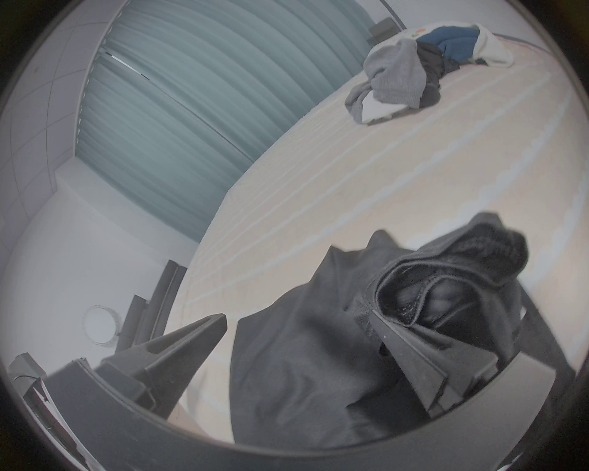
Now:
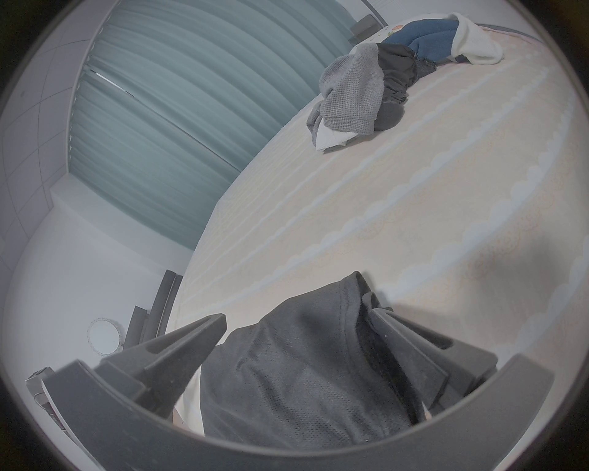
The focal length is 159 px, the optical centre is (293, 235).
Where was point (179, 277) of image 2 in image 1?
[182, 268]
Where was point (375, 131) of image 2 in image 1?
[420, 106]
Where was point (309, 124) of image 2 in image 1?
[347, 103]
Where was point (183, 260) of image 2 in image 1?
[187, 251]
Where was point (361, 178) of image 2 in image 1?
[419, 136]
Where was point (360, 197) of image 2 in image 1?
[423, 148]
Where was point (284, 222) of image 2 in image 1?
[338, 178]
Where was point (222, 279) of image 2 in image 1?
[254, 246]
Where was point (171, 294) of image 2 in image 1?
[173, 285]
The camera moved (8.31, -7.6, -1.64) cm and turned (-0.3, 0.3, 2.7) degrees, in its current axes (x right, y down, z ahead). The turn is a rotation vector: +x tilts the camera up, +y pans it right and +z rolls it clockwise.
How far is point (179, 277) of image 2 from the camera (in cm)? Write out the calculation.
In image 1: (182, 268)
Lens distortion: too large to triangulate
Estimated depth ≈ 198.5 cm
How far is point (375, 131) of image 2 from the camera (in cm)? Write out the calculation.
In image 1: (420, 106)
Lens distortion: too large to triangulate
Estimated depth ≈ 20.4 cm
